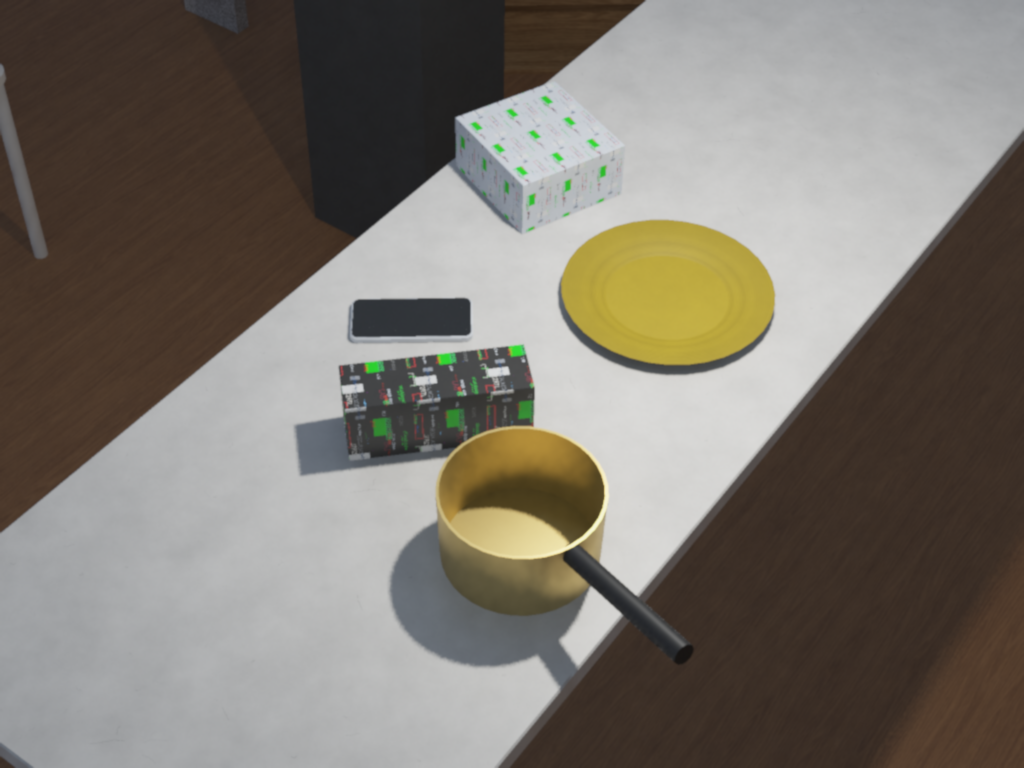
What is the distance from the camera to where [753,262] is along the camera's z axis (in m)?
1.93

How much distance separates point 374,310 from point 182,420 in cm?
26.3

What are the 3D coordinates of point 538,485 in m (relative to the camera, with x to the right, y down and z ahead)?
(0.028, 0.107, 1.686)

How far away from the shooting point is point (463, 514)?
1667 millimetres

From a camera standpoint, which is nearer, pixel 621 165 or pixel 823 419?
pixel 621 165

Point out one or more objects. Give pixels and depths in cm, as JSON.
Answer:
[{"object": "phone", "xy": [411, 320], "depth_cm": 186.2}, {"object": "box", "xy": [434, 400], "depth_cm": 167.6}]

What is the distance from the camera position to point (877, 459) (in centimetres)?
299.7

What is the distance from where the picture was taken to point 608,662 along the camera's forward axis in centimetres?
267.6

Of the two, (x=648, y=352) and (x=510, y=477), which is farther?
(x=648, y=352)

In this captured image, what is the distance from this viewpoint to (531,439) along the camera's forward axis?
1639 mm

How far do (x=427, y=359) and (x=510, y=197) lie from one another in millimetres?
337

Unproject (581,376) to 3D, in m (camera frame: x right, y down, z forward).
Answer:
(0.079, -0.008, 1.813)

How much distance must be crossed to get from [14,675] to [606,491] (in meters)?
0.59

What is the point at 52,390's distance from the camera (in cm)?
309.6

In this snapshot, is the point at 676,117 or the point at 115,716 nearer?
the point at 115,716

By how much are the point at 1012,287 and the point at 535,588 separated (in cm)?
209.1

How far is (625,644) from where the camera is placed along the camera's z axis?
8.864 feet

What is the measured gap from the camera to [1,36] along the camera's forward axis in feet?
12.87
